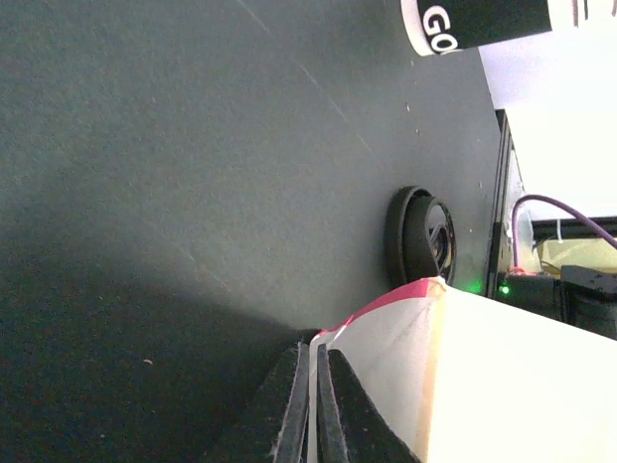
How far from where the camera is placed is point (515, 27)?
0.268 m

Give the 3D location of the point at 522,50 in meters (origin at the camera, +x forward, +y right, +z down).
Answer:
(0.525, 0.290, -0.247)

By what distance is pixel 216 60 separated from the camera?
14.5 cm

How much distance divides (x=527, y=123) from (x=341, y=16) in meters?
0.517

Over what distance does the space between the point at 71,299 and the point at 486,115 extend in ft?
1.748

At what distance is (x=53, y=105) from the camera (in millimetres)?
100

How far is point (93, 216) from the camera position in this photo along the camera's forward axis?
0.351 feet

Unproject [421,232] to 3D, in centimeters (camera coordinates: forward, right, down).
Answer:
(25.1, 7.3, 0.1)

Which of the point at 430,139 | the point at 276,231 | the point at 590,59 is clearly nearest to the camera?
the point at 276,231

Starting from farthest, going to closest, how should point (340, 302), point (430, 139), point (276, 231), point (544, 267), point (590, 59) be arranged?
point (544, 267)
point (590, 59)
point (430, 139)
point (340, 302)
point (276, 231)

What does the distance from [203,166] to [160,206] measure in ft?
0.075

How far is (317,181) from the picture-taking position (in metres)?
0.193

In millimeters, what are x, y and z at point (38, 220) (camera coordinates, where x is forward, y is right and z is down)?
(96, -67, -3)

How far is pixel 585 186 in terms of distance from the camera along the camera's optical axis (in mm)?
682

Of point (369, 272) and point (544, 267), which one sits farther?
point (544, 267)

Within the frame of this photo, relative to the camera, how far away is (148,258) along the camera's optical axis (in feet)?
0.392

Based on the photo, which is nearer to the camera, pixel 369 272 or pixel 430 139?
pixel 369 272

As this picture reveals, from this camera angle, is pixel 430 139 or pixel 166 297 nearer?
pixel 166 297

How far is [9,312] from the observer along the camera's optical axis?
0.297 ft

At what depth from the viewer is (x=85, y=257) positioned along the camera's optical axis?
0.105 metres

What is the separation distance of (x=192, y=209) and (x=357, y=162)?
0.393ft

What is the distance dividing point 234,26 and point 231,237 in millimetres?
83
